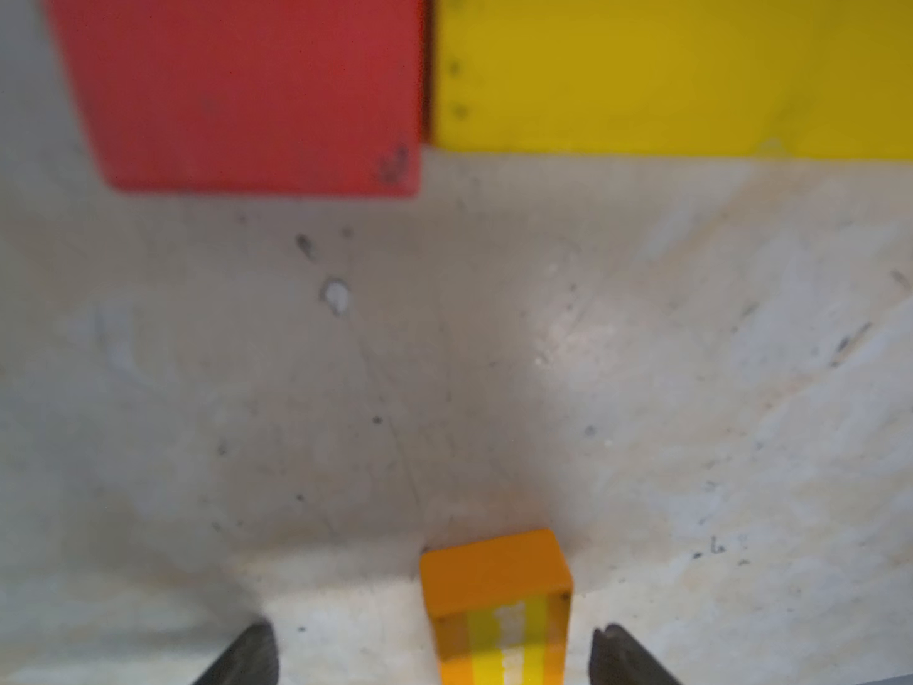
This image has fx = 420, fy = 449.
- lateral correction for the orange block near <498, 584>: Right.
- the long yellow block near <870, 80> lateral side vs the fingertips: Right.
